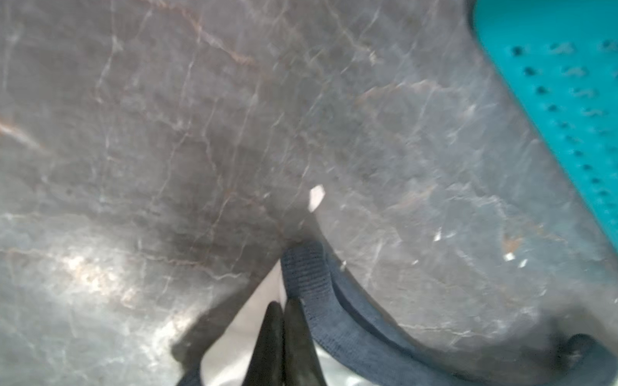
Operator: For this image, determine the depth of the spot at pixel 491,63. Use cm.
Robot: Maybe 12.8cm.
Operator: Say which is nearer to the lens: the spot at pixel 411,238 or the spot at pixel 18,230.
Robot: It looks like the spot at pixel 18,230 is nearer.
Operator: Estimate how far from the lens the spot at pixel 305,13 is. Use cm.
Robot: It's 9.0cm away.
Operator: Of the spot at pixel 284,378 and the spot at pixel 346,284, which one is farther from the camera?
Robot: My answer is the spot at pixel 346,284.
Operator: How far into the scene is the spot at pixel 160,214, counting from the camera (cm)?
Robot: 8.6cm from the camera.
